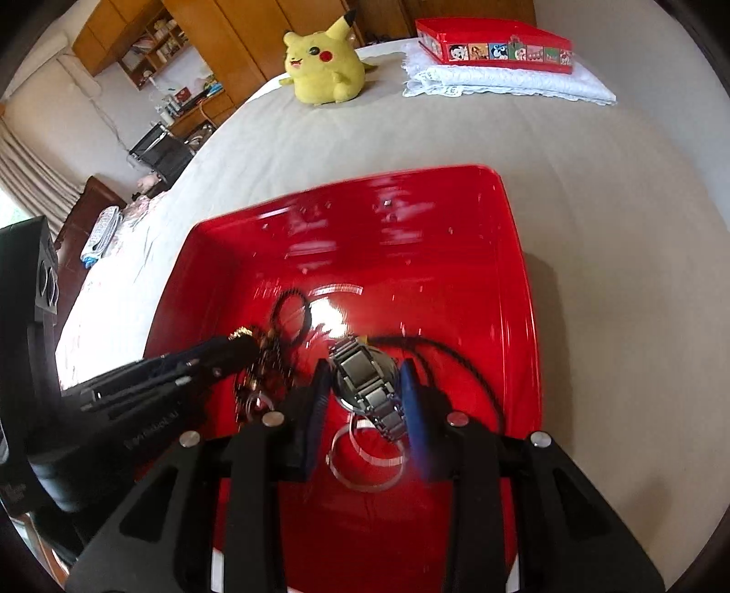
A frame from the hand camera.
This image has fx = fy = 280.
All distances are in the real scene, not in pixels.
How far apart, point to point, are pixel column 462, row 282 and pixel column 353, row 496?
That's roughly 15.6 cm.
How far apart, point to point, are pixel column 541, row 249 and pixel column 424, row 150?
That's roughly 15.9 cm.
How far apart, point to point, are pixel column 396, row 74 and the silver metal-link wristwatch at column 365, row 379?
That's roughly 53.5 cm.
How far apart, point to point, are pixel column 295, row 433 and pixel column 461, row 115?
That's roughly 35.8 cm.
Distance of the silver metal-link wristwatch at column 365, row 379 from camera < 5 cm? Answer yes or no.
no
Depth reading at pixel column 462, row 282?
18.2 cm or so.
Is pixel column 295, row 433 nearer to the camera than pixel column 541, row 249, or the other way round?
Pixel column 295, row 433, by the look of it.
